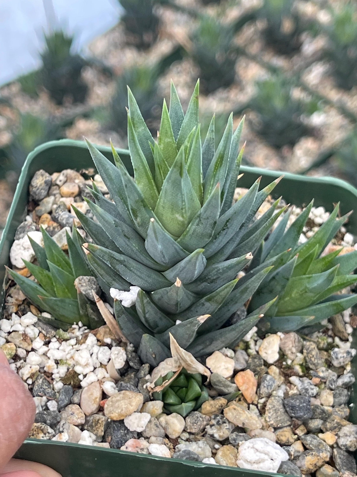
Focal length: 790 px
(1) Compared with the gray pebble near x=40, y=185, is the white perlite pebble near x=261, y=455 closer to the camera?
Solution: Yes
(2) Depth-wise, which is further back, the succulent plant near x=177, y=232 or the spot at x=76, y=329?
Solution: The spot at x=76, y=329
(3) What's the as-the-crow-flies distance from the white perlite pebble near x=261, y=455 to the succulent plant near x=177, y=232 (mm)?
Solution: About 61 mm
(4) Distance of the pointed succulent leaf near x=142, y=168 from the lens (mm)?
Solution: About 184 mm
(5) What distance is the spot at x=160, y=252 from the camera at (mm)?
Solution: About 185 mm
